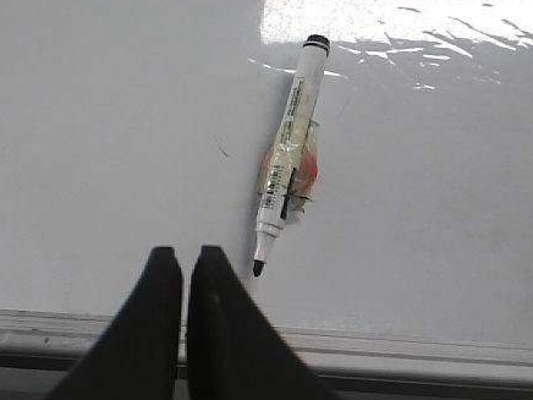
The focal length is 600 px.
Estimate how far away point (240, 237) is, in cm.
32.3
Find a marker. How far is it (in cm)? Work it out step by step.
Pixel: (287, 154)
Opposite edges: (253, 271), (321, 36)
Size in pixels = sqrt((321 - 253)**2 + (271 - 36)**2) = 245 px
Actual size ~ 13.2 cm
Depth = focal length * actual size / size in pixels = 600 * 13.2 / 245 = 32.3 cm
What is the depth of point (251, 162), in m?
0.340
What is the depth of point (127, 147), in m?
0.343
